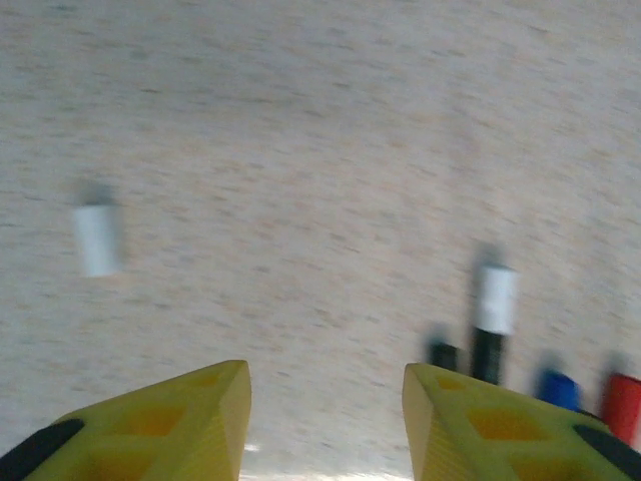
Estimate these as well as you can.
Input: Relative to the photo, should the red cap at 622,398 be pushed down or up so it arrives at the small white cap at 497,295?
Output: Up
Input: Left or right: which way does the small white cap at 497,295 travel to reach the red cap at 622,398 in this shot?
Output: Right
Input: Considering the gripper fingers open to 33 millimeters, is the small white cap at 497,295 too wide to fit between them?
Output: No
